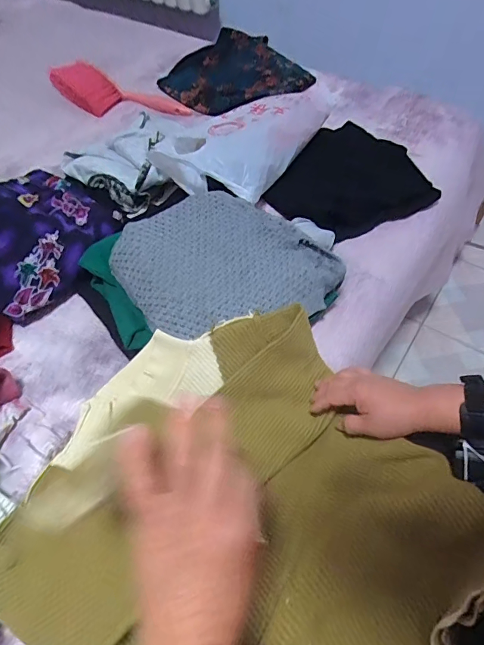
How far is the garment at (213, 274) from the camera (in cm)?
62.2
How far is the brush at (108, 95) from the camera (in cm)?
104.2
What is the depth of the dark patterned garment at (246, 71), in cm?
109.4
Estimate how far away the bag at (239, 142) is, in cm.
81.2
